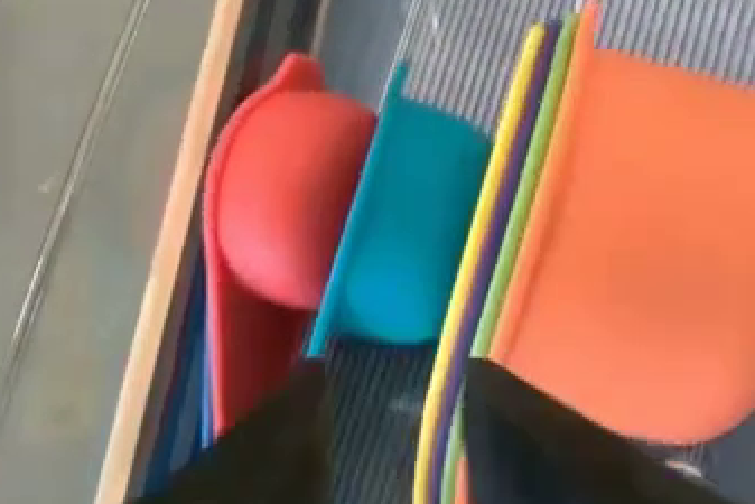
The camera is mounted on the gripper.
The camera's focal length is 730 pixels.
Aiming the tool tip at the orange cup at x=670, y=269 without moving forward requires 5.5 cm right and 0.7 cm up.
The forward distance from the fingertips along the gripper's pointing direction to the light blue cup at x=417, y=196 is 6.3 cm.
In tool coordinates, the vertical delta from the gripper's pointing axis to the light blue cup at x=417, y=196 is 1.4 cm up.
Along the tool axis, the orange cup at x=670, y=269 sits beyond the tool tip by 3.4 cm.
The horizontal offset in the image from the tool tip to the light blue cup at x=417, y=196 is 0.9 cm right.
